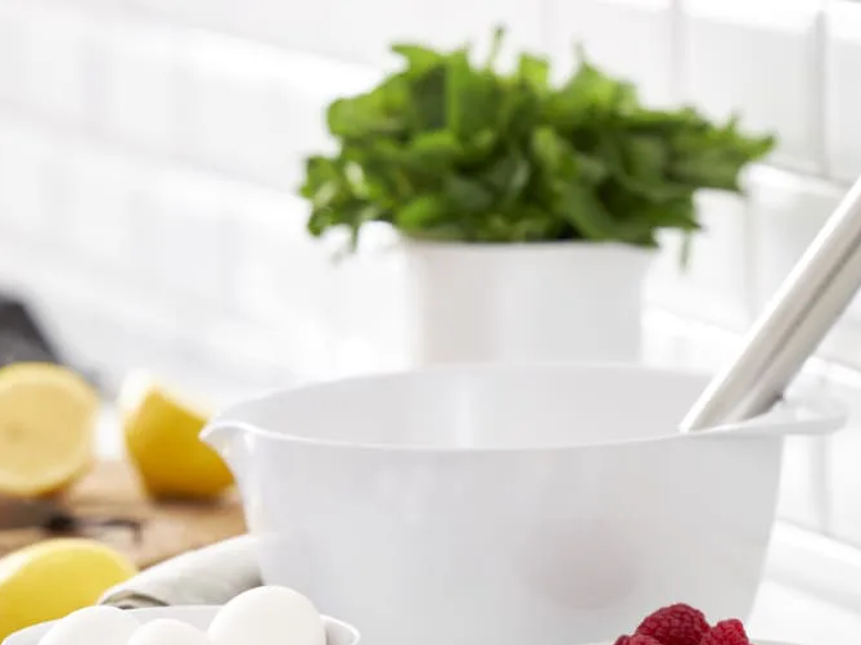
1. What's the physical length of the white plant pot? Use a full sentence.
At full length, the white plant pot measures close to 0.12m.
